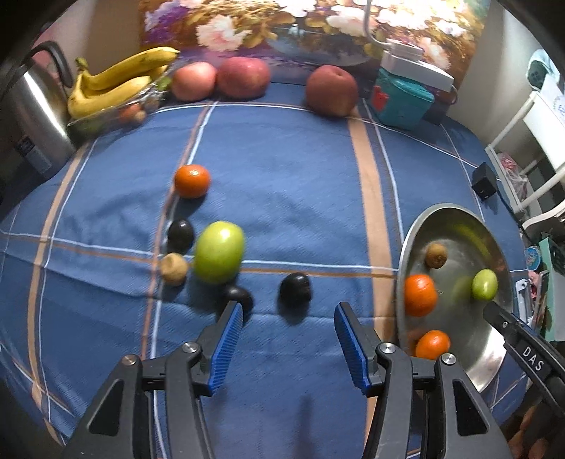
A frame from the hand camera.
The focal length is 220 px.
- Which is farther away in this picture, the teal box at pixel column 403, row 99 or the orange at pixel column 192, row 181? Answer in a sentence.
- The teal box is farther.
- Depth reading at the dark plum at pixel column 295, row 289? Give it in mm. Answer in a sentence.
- The camera is 163 mm from the dark plum at pixel column 295, row 289.
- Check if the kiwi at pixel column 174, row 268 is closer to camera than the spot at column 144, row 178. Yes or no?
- Yes
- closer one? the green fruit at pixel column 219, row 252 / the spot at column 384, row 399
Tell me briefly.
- Should be the spot at column 384, row 399.
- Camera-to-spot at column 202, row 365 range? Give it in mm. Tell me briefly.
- 69 mm from the camera.
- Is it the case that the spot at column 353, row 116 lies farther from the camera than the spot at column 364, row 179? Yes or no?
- Yes
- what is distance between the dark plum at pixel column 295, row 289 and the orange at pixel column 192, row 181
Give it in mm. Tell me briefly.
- Best guess: 130 mm.
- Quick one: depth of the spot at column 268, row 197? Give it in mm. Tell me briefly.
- 206 mm.
